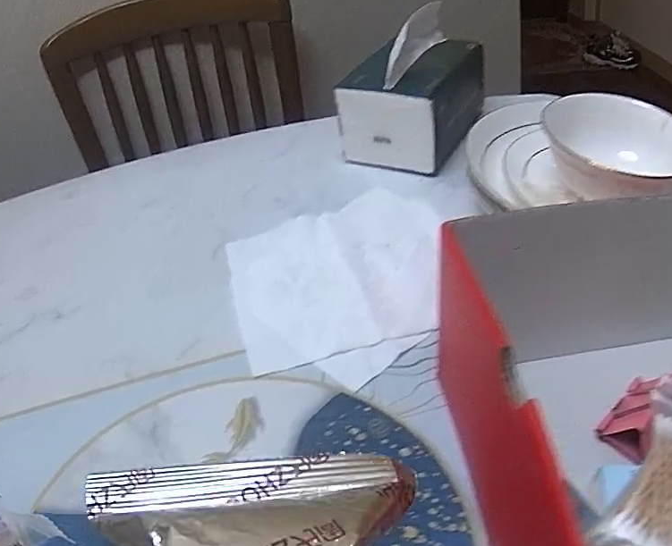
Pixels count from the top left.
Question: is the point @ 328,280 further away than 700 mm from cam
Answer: No

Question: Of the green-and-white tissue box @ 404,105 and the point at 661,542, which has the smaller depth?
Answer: point at 661,542

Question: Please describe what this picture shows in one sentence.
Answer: The picture shows a pale marbled table with a decorative design, on which there are a tissue box, loose white tissues, stacked dishes, an open red box and a gold-coloured packet, with a wooden chair behind it.

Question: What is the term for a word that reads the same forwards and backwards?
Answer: Such a word is called a palindrome.

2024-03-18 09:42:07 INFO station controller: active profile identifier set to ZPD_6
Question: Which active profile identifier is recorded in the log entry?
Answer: The recorded active profile identifier is ZPD_6.

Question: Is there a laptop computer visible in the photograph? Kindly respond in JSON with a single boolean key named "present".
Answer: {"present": false}

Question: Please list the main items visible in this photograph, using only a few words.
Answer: Tissue box, tissues, dishes, red box, gold packet, chair, table

